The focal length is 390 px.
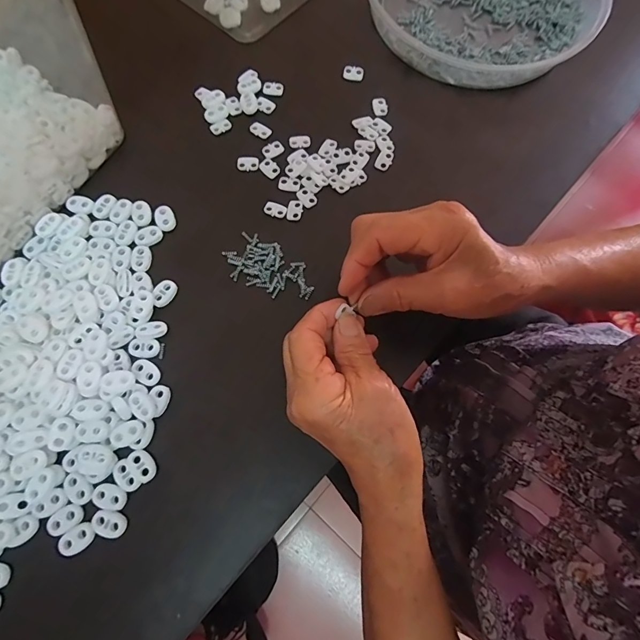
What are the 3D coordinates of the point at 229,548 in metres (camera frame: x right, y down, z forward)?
(-0.060, 0.151, 0.259)

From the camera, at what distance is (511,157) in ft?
1.182

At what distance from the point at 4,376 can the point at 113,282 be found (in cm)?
9.4

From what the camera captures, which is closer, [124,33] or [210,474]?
[210,474]

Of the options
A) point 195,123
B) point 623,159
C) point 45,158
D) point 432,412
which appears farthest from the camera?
point 623,159

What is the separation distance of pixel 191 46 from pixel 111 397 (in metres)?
0.338

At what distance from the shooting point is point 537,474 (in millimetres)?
262

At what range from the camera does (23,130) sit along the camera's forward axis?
303 mm

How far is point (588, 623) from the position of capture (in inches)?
7.32

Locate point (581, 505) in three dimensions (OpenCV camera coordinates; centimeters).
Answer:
(15.6, 11.1, 23.2)

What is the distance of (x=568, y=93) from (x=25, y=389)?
1.732 feet

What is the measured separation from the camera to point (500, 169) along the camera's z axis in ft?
1.172

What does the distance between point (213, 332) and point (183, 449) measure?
0.089 metres

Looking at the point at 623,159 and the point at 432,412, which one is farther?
the point at 623,159

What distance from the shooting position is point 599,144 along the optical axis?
361mm

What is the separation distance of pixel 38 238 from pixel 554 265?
385 mm

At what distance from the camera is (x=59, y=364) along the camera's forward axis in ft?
0.892

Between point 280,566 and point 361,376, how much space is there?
92.4 centimetres

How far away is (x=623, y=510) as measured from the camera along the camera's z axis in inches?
8.18

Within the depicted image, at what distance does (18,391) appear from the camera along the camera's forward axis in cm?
26.5

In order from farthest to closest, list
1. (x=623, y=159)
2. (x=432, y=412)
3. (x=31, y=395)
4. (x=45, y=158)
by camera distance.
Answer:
(x=623, y=159) > (x=432, y=412) > (x=45, y=158) > (x=31, y=395)

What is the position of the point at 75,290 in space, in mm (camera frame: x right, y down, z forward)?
(-183, -22, 292)
